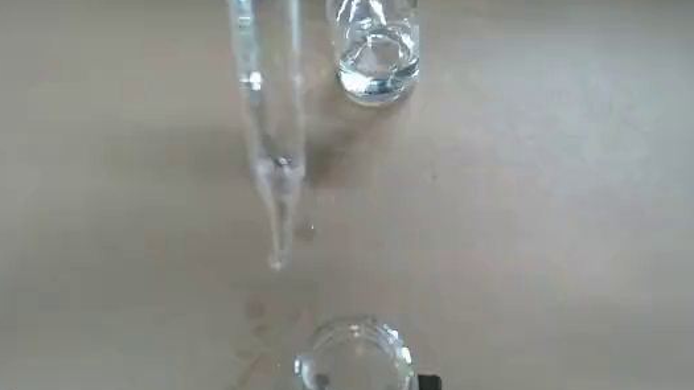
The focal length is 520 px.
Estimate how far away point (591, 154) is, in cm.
32.8
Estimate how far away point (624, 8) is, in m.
0.379
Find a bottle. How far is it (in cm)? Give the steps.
Location: (373, 17)
Edges: (327, 10), (415, 6)
Size in pixels = √((415 − 327)² + (10 − 6)²) = 88 px
Real size ≈ 5.3 cm
Distance from the camera = focal length × real size / size in pixels = 520 × 5.3 / 88 = 31.3 cm
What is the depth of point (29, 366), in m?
0.286
